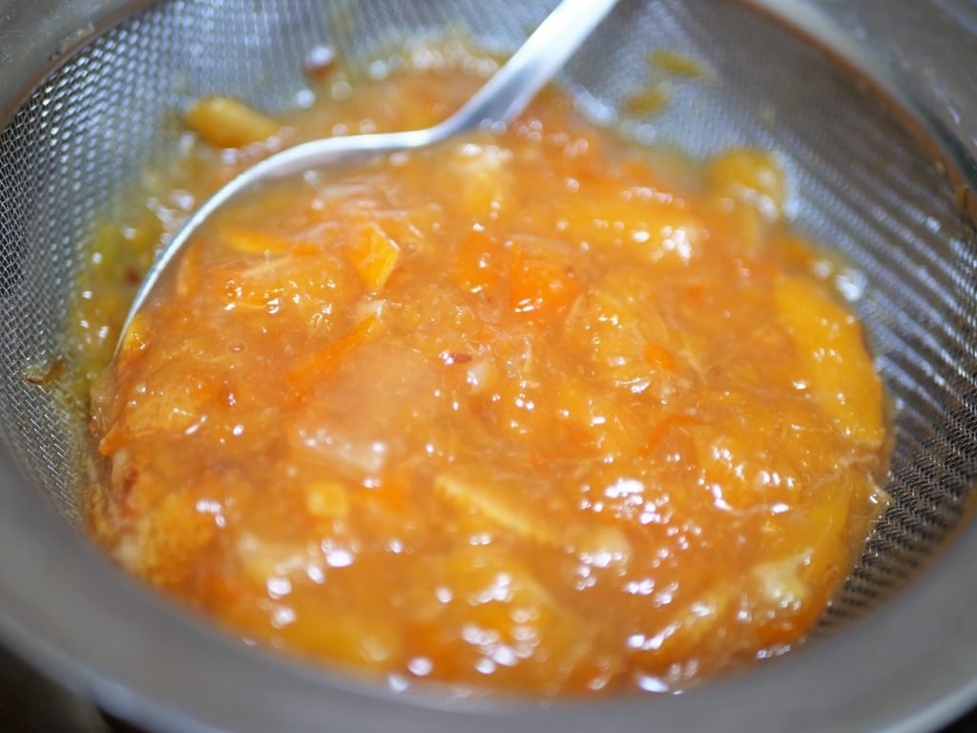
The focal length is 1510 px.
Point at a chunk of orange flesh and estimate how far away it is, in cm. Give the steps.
Pixel: (832, 359)
Opposite edges: (789, 277), (878, 443)
Apparent size = √((878 - 789)² + (443 - 277)²) = 188 px
Real size ≈ 2.7 cm
Depth = focal length × real size / apparent size = 1510 × 2.7 / 188 = 21.7 cm
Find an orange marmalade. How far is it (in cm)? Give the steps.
Pixel: (491, 405)
Opposite edges: (93, 346), (884, 446)
Apparent size = √((884 - 93)² + (446 - 346)²) = 797 px
Real size ≈ 10.3 cm
Depth = focal length × real size / apparent size = 1510 × 10.3 / 797 = 19.5 cm
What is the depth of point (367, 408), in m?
0.19
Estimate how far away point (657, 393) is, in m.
0.20
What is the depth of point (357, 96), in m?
0.25
